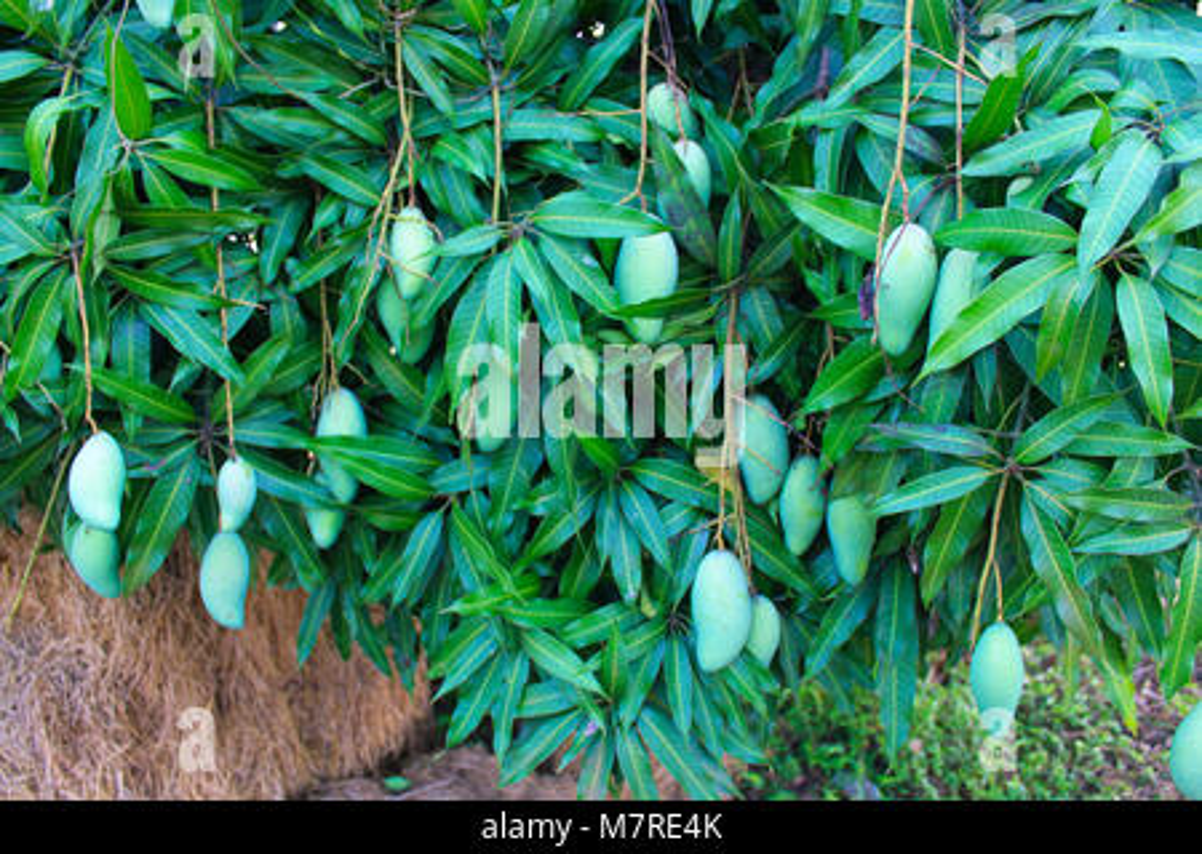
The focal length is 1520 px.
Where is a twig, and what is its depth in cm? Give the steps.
Location: (220, 276)
Opposite edges: (209, 86), (233, 457)
Size in pixels = sqrt((233 - 209)^2 + (457 - 86)^2) = 372 px
True size: about 35.9 cm
Depth = focal length * true size / size in pixels = 1520 * 35.9 / 372 = 146.7 cm
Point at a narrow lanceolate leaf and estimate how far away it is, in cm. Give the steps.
Location: (896, 655)
Opposite edges: (896, 753), (898, 564)
Size in pixels = sqrt((898 - 896)^2 + (753 - 564)^2) = 189 px
True size: about 18.5 cm
Depth = focal length * true size / size in pixels = 1520 * 18.5 / 189 = 148.8 cm
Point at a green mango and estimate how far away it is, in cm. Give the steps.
Location: (904, 286)
Opposite edges: (893, 353), (912, 222)
Size in pixels = sqrt((912 - 893)^2 + (353 - 222)^2) = 132 px
True size: about 11.0 cm
Depth = focal length * true size / size in pixels = 1520 * 11.0 / 132 = 126.7 cm
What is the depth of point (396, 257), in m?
1.440
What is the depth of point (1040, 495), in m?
1.320
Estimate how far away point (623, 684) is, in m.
1.566
